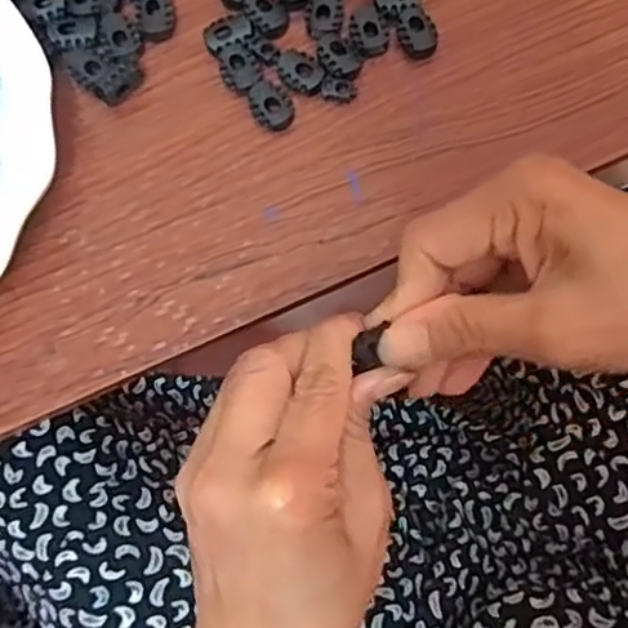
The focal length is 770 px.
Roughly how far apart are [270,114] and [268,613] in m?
0.199

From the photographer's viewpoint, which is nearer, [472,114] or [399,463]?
[472,114]

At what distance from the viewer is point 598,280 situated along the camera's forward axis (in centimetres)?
23.5

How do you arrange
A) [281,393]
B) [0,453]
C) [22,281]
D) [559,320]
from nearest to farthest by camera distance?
[559,320]
[281,393]
[22,281]
[0,453]

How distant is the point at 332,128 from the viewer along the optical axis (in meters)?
0.342

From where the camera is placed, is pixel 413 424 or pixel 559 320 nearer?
pixel 559 320

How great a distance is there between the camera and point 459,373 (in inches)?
11.49

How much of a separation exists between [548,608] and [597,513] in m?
0.061

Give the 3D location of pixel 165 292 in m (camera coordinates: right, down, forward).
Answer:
(-0.063, -0.010, 0.336)

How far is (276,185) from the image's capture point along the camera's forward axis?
13.41 inches

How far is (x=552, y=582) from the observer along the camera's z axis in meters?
0.440

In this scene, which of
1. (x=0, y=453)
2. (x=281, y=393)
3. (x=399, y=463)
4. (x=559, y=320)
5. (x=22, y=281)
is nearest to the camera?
(x=559, y=320)

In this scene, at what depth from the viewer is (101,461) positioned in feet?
1.432

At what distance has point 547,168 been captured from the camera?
0.797ft

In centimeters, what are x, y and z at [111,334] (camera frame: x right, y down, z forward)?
(-8.4, 0.8, 33.1)

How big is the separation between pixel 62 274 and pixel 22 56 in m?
0.094

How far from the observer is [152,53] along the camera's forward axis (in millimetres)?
350

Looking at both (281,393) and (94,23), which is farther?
(94,23)

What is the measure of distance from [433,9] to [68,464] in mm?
300

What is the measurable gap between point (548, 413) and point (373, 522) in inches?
9.71

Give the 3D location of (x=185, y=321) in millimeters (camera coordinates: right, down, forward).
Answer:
(-55, 2, 334)

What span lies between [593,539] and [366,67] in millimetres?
287

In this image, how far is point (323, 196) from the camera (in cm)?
33.9
